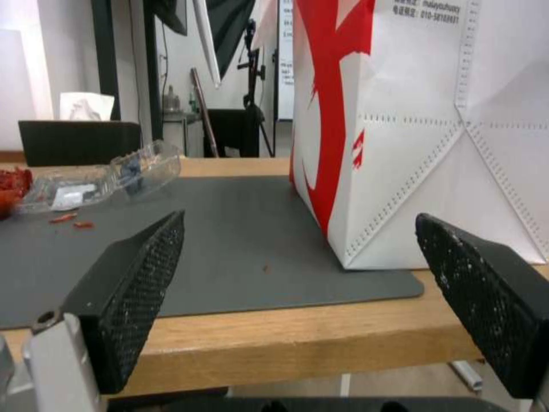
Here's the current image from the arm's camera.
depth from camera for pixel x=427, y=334 0.179 m
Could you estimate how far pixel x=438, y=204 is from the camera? 0.230 m
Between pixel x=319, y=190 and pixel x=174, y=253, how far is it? 0.202 m
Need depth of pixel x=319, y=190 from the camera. 0.291 m
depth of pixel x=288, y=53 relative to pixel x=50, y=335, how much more 2.347 m
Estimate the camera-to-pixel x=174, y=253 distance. 0.110 m
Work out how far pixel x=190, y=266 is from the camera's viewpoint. 0.243 m
